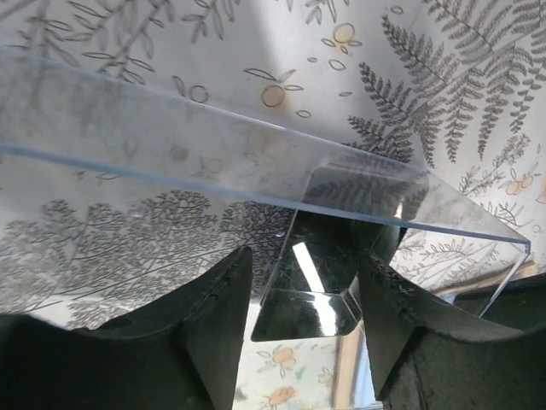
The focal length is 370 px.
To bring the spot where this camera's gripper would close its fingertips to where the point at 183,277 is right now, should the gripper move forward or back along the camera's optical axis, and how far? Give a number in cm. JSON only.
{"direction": "forward", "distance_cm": 1.9}

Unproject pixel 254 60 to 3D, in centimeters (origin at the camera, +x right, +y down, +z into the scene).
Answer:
(-0.6, -5.0, 12.7)

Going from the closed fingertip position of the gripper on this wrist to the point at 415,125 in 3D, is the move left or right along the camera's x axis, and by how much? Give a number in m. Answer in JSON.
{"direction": "right", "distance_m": 0.051}

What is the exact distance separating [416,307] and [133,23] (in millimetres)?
112

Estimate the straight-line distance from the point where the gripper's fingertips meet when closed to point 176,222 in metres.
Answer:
0.053

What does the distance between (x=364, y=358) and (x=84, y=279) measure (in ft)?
0.609

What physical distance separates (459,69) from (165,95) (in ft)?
0.393

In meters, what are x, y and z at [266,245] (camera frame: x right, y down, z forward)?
(-0.003, 0.019, 0.170)

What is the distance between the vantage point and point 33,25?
107mm

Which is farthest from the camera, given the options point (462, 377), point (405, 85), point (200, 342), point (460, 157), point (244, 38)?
point (460, 157)

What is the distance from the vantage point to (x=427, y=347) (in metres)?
0.059

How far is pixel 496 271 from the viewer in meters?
0.243

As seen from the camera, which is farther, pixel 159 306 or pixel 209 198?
pixel 209 198

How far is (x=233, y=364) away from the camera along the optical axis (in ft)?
0.372

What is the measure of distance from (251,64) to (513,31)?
0.378 feet

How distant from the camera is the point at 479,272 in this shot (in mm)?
237

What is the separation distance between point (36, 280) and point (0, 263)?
0.52 inches

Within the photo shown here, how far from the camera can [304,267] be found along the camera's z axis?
0.169 m

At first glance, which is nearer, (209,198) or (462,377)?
(462,377)

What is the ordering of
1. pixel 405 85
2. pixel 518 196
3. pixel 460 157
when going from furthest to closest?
pixel 518 196, pixel 460 157, pixel 405 85

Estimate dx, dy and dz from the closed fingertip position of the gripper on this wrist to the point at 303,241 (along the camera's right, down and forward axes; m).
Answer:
(0.001, -0.004, 0.014)

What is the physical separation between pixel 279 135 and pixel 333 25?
0.043m

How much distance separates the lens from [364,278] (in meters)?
0.127

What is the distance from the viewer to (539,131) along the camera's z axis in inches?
7.21

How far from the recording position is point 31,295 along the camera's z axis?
151 mm

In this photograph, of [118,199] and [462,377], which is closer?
[462,377]

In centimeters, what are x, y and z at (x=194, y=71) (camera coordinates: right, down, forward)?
(-2.5, -4.4, 12.4)
